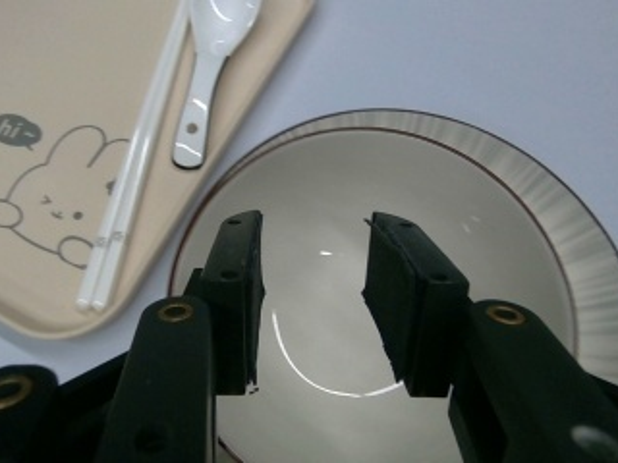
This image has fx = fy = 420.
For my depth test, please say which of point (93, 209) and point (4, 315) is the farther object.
Point (93, 209).
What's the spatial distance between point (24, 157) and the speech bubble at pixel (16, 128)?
0.020 meters.
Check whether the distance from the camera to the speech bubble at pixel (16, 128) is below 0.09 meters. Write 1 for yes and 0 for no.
0
